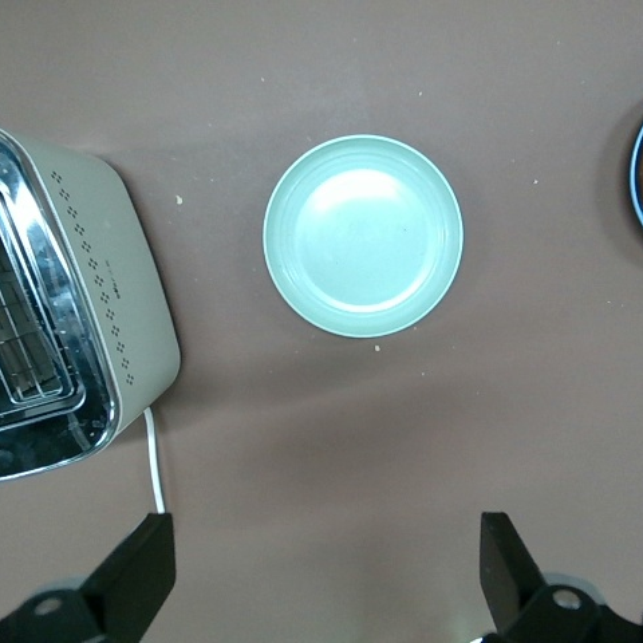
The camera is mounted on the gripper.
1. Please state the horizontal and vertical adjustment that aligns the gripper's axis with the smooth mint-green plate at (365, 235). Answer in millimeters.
Shift 13mm right and 124mm up.
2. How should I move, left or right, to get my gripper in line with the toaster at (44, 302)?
Looks like left.
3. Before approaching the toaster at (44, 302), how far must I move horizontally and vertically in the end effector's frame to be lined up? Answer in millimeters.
It's 208mm left and 63mm up in the gripper's frame.
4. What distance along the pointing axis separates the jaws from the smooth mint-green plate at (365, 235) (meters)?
Looks like 0.381m.
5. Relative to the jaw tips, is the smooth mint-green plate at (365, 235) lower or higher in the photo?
In the photo, the smooth mint-green plate at (365, 235) appears higher than the jaw tips.
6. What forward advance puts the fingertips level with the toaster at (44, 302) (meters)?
0.196m ahead.
